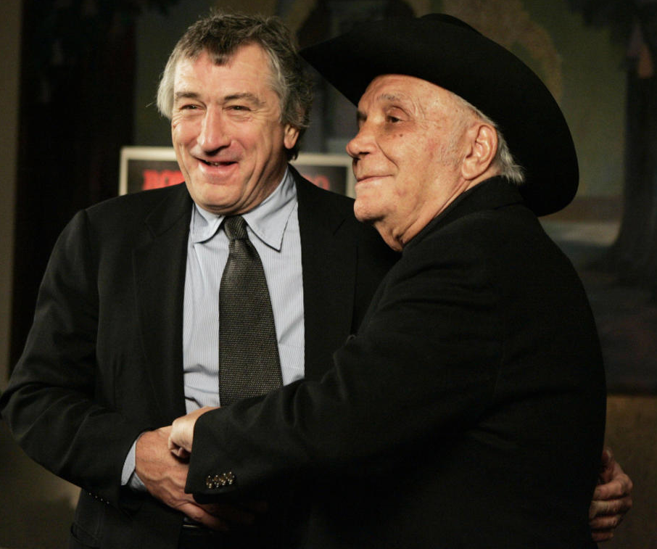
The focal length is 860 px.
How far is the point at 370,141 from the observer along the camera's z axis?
153 centimetres

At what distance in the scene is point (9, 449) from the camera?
2.73 metres

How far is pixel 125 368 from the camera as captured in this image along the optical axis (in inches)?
69.9

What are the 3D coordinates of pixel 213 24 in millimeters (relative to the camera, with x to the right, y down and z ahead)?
(-252, -548, 1891)

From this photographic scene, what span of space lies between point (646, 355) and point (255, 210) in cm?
402

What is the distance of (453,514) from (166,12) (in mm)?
5072

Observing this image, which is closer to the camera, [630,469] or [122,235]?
[122,235]

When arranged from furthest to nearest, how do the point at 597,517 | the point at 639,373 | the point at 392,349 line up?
the point at 639,373
the point at 597,517
the point at 392,349

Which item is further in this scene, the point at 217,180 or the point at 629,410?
the point at 629,410

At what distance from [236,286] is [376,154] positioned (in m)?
0.49

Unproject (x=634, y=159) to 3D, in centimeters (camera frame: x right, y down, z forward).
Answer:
(192, -72, 543)

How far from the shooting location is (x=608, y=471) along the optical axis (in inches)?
68.7

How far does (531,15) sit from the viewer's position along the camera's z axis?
5484 mm

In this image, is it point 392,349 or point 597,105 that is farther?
point 597,105

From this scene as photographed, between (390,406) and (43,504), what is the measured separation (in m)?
1.78

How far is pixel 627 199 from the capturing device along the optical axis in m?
5.43

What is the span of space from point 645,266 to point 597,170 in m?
0.68

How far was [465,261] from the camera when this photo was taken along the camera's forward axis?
1267 mm

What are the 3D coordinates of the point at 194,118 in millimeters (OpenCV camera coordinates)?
(-293, -342, 1890)

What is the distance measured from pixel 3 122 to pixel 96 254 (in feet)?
13.0

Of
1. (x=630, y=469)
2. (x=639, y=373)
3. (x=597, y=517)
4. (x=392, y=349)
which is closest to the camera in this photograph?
(x=392, y=349)

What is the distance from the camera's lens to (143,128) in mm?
5653

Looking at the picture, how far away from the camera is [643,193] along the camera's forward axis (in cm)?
541
